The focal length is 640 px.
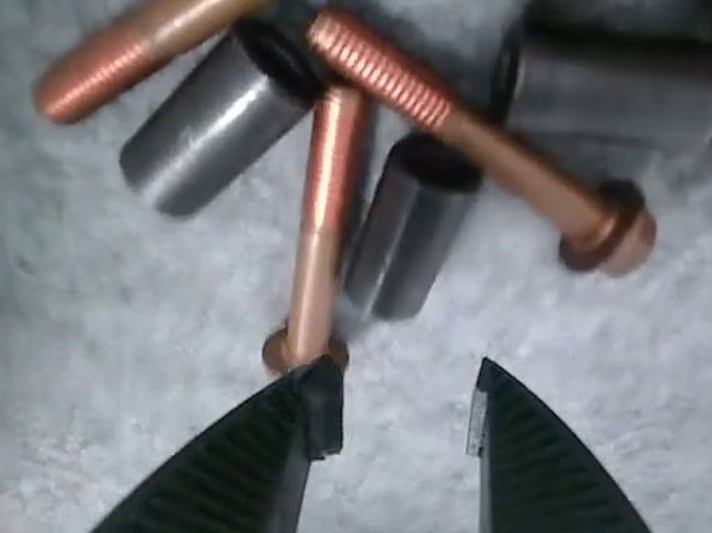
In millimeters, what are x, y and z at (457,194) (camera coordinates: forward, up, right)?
(114, 13, 18)

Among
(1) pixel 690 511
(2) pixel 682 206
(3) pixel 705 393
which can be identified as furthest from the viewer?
(1) pixel 690 511

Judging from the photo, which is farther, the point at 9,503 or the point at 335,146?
the point at 9,503

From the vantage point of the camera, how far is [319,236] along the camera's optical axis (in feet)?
0.42

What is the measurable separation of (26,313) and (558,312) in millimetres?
130

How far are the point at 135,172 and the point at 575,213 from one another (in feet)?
0.26

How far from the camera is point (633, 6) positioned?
105mm

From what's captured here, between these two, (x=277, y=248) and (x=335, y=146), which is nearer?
(x=335, y=146)

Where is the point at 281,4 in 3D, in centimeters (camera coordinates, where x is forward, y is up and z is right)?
(10.9, 4.4, -1.2)

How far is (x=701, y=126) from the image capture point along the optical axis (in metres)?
0.10

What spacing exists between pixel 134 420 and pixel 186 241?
0.07 meters

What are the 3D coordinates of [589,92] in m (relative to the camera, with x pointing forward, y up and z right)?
(0.099, 0.027, 0.037)

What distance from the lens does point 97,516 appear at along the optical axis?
0.23 meters

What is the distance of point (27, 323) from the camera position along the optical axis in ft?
0.54

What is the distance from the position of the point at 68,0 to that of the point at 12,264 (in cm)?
6.7

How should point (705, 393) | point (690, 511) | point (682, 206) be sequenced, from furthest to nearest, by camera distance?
point (690, 511) → point (705, 393) → point (682, 206)

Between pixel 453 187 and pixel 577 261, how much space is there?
0.03 m

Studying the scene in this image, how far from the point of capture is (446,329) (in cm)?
15.9

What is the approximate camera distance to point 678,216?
0.13 meters

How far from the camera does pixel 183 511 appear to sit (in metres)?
0.09

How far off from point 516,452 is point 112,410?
12.8 cm

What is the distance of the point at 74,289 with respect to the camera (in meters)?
0.16
